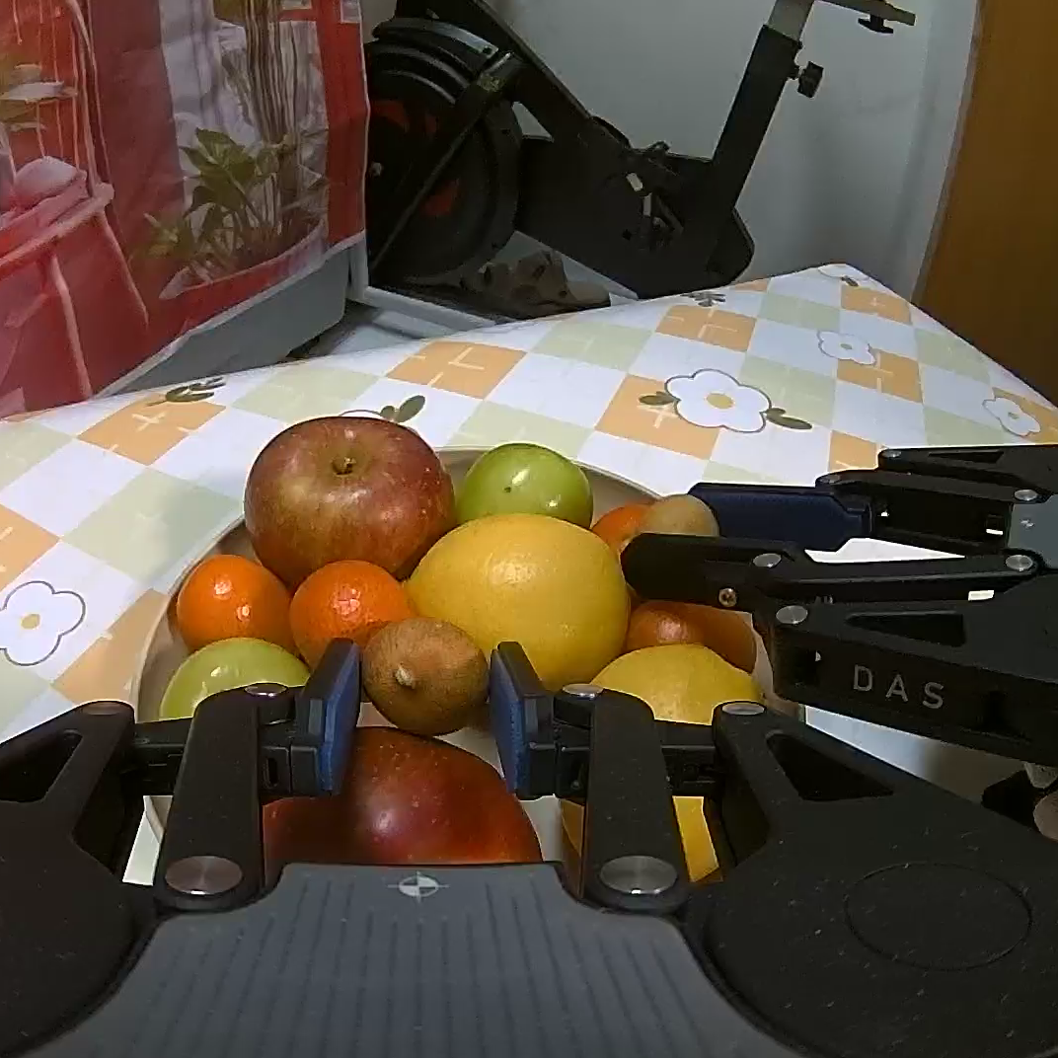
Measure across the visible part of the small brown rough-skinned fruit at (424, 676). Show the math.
Actual span ≈ 2.5 cm
Opposite edges: (424, 617), (424, 735)
Apparent span = 735 − 617 = 118 px
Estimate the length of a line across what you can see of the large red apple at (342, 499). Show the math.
Actual span ≈ 6.4 cm
Opposite edges: (244, 508), (453, 489)
Apparent span = √((453 − 244)² + (508 − 489)²) = 210 px
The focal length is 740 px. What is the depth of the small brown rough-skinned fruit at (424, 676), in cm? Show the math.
Depth = focal length × actual span ÷ apparent span = 740 × 2.5 ÷ 118 = 15.7 cm
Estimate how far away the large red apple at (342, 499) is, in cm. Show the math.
Depth = focal length × actual span ÷ apparent span = 740 × 6.4 ÷ 210 = 22.6 cm
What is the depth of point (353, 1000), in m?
0.046
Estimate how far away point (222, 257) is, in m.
0.990
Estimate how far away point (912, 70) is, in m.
0.908
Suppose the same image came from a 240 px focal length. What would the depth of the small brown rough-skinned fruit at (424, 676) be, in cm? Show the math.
Depth = focal length × actual span ÷ apparent span = 240 × 2.5 ÷ 118 = 5.1 cm
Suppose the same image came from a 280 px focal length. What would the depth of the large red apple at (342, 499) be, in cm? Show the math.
Depth = focal length × actual span ÷ apparent span = 280 × 6.4 ÷ 210 = 8.5 cm
